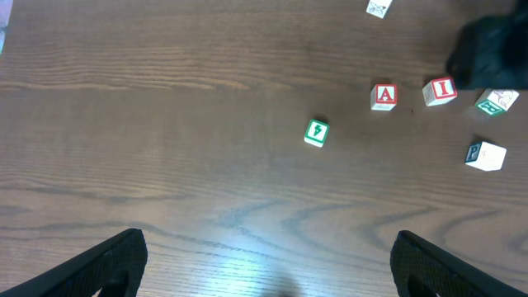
What's the horizontal offset of the red-edged block at x=440, y=93 from the tool tip in this view?
right: 9.8 inches
Is the gripper going to be short of the red-edged block at x=440, y=93 even after moving 8.3 inches in the direction it points?
yep
